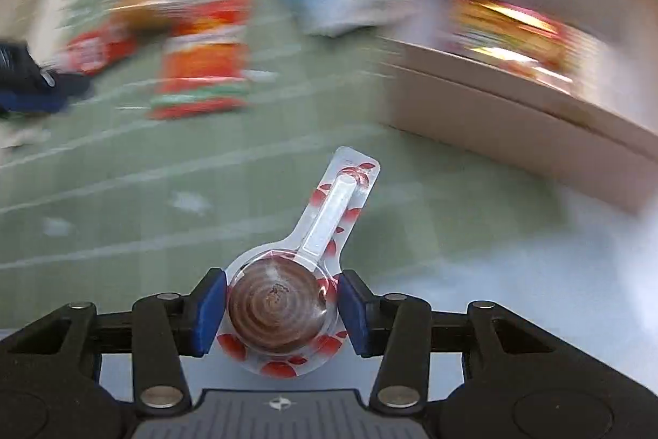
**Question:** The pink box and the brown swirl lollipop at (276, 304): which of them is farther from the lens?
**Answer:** The pink box

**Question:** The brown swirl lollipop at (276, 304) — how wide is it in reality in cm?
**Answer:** Approximately 3.2 centimeters

